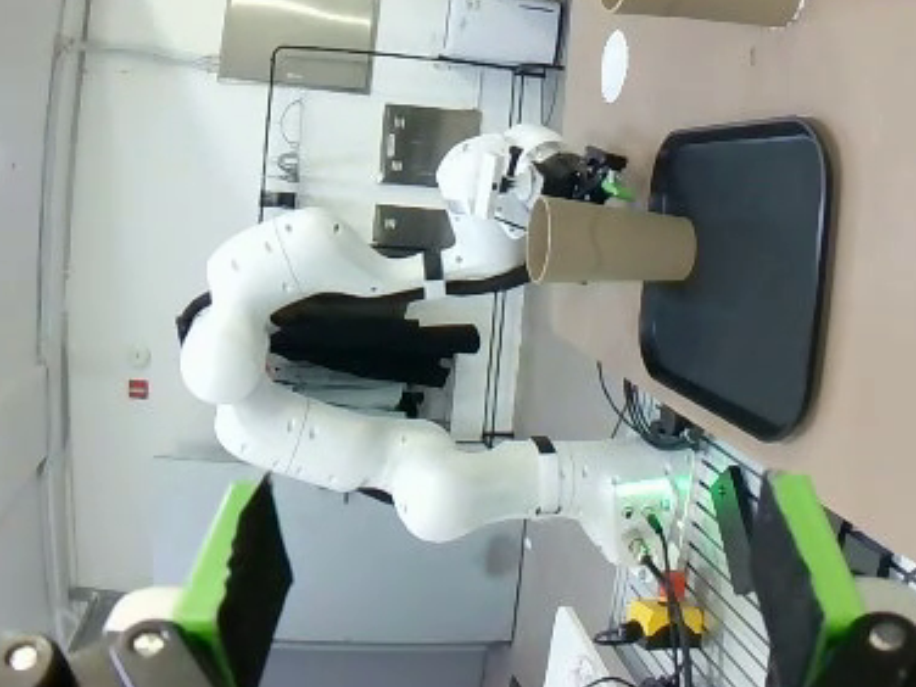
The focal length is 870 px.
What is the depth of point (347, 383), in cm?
446.9
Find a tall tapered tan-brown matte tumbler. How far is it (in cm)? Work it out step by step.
Pixel: (576, 244)
Edge pixels: (527, 239), (695, 239)
Span in the image = 695 - 527 = 168 px
Physical span ≈ 16.9 cm
Distance = focal length * physical span / span in the image = 870 * 16.9 / 168 = 87.5 cm
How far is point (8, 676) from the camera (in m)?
0.08
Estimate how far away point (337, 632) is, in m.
4.49
